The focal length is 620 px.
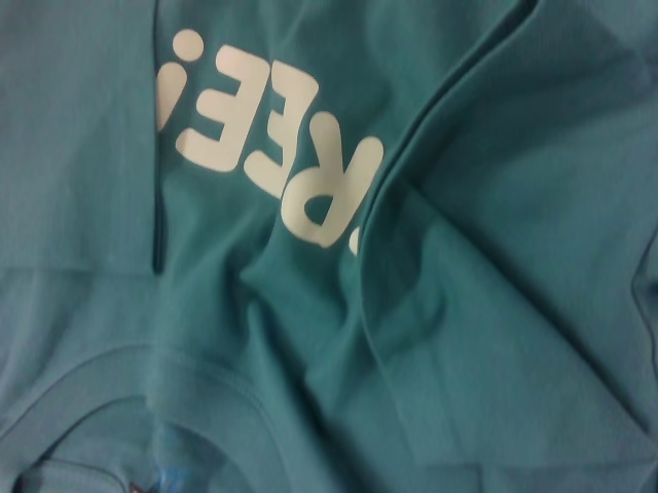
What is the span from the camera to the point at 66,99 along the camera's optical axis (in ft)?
1.001

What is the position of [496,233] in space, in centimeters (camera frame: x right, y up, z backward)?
(5.4, 0.5, -21.2)

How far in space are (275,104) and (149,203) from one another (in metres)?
0.075

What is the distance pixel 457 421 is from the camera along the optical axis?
22.5 cm

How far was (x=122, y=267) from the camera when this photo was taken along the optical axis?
0.956ft

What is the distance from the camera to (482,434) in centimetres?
22.2

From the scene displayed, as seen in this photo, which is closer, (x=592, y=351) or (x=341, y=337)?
(x=592, y=351)

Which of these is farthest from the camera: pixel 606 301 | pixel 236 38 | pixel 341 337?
pixel 236 38

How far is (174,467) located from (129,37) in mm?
195

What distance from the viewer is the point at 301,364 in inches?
9.95

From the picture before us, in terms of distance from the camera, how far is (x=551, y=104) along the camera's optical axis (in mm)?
210

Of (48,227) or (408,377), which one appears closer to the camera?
(408,377)

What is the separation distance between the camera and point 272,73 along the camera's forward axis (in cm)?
26.7

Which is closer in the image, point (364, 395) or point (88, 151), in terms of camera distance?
point (364, 395)

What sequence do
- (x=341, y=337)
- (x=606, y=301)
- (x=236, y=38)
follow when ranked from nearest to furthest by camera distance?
1. (x=606, y=301)
2. (x=341, y=337)
3. (x=236, y=38)

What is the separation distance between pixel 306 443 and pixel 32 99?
8.69 inches

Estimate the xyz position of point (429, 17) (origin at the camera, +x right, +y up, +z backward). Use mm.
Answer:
(36, 89, -240)

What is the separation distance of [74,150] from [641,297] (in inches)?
9.79

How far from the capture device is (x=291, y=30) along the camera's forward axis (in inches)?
10.32

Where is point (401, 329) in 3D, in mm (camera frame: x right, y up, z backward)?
(23, -28, -220)

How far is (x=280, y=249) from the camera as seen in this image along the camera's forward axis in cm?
25.0

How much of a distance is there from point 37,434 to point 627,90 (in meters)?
0.294

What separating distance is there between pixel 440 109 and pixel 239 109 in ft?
0.351
